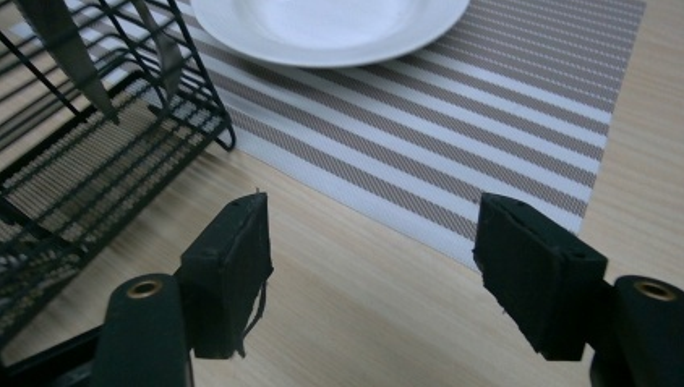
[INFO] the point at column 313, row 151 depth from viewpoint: 22.2cm.
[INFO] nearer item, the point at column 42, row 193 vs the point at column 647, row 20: The point at column 42, row 193.
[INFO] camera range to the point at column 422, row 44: 21.8cm.
